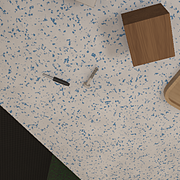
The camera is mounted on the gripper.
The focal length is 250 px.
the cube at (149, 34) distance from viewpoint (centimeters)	32
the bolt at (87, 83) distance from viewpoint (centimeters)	42
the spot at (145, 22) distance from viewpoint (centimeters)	31
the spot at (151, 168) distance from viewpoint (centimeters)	53
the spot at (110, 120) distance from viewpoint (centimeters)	47
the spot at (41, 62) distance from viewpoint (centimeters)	41
